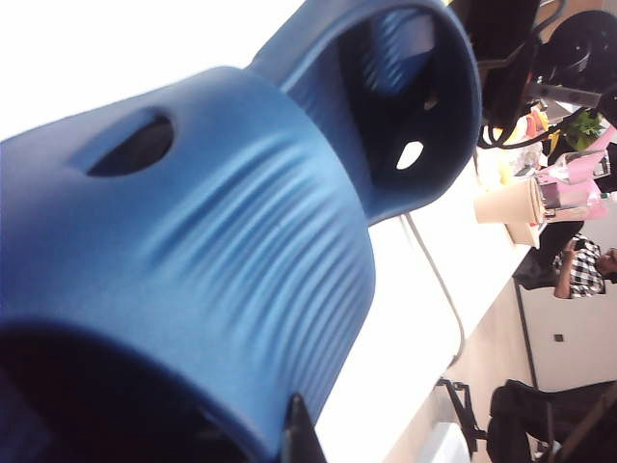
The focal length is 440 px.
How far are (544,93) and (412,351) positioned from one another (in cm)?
27.3

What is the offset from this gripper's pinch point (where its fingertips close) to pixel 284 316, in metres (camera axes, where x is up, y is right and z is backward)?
(0.019, 0.002, -0.004)

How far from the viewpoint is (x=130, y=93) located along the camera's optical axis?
216 millimetres

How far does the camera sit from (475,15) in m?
0.37

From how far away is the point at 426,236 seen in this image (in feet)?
1.79

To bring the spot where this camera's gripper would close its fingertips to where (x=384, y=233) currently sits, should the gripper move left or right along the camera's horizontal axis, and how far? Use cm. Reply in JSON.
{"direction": "right", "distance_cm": 7.9}

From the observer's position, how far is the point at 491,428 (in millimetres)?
2293

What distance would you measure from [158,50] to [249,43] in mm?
84

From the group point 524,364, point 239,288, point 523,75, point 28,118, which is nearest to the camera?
point 239,288

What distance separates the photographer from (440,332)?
1.754 feet

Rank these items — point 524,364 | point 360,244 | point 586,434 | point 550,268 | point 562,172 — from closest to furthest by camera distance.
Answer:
point 360,244
point 586,434
point 562,172
point 550,268
point 524,364

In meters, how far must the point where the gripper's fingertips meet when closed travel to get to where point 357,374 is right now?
0.28

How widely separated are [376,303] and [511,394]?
2.32 metres

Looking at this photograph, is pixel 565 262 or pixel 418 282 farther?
pixel 565 262

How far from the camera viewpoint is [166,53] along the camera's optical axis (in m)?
0.24

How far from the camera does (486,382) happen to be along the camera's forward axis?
3.05 meters

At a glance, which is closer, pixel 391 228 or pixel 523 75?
pixel 523 75

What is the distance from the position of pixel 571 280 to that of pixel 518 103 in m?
3.19

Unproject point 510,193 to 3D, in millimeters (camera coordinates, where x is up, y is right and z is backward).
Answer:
(66, 324, -734)

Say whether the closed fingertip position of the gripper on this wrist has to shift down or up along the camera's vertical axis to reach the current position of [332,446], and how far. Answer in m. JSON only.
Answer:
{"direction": "down", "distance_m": 0.115}

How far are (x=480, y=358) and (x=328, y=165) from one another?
3272 mm

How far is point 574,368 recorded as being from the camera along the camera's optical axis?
3.81 meters

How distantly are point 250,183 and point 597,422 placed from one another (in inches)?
18.68

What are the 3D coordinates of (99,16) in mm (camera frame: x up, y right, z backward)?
(101, -102, -206)

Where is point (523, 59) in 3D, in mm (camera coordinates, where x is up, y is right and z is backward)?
(121, 144, -308)

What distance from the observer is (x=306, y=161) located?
0.10 m

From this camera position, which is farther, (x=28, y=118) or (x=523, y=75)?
(x=523, y=75)
